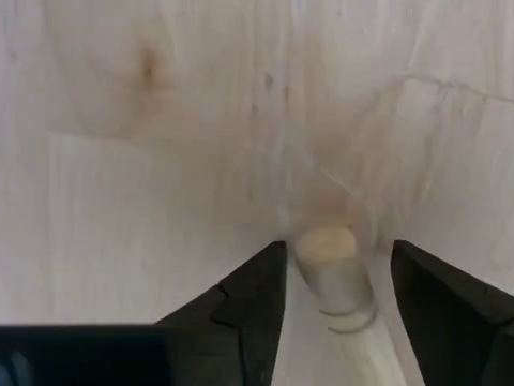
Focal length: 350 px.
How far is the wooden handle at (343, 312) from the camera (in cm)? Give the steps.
Actual span ~ 2.0 cm
Opposite edges: (324, 319), (375, 301)
Span in pixels = sqrt((375 - 324)**2 + (319 - 301)**2) = 54 px
Depth = focal length * actual span / span in pixels = 350 * 2.0 / 54 = 13.0 cm
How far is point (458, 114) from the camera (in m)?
0.106
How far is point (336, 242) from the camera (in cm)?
11.7
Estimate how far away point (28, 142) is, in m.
0.099
